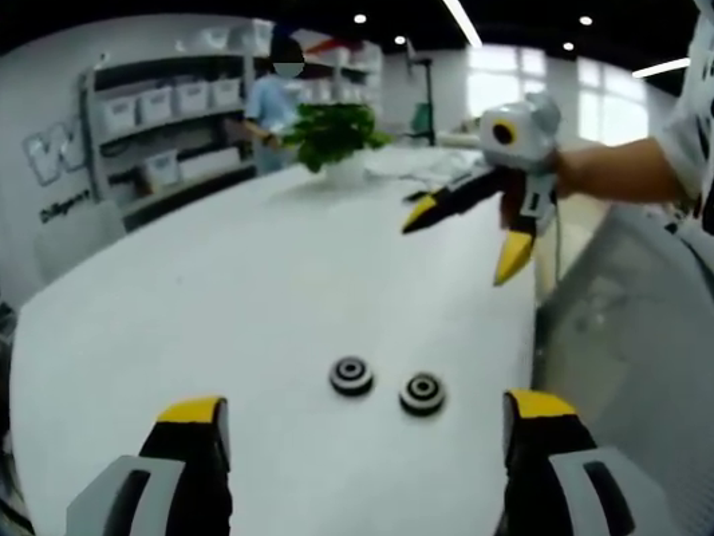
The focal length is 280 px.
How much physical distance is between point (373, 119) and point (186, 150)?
2288 millimetres

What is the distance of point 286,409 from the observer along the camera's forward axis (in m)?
0.25

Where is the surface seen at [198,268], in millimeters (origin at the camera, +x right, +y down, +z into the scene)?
(-319, 2, 512)

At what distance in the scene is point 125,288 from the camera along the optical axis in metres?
0.46

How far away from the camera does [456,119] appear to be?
4.07m

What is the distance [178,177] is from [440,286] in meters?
2.35

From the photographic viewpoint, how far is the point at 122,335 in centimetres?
33.5

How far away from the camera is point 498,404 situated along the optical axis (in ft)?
0.75

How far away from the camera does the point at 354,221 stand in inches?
26.12

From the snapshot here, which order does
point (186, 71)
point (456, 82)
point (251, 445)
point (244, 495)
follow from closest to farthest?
1. point (244, 495)
2. point (251, 445)
3. point (186, 71)
4. point (456, 82)

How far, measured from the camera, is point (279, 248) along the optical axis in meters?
0.56

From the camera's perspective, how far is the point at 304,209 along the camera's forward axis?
770mm

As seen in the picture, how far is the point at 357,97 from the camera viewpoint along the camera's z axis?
140.58 inches

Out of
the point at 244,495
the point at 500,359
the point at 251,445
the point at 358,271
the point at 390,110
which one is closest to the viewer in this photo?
the point at 244,495

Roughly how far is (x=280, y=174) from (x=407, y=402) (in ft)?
4.24

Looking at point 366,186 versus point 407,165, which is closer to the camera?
point 366,186

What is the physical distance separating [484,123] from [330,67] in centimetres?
361.0

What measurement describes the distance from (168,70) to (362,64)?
286.4 cm

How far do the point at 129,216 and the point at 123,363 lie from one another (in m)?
2.38

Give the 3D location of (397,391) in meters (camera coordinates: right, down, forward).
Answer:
(0.039, 0.122, 0.260)

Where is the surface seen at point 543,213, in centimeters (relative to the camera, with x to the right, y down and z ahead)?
(16.4, -4.8, 21.0)

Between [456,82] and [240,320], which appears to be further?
[456,82]

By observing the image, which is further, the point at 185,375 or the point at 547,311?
the point at 547,311
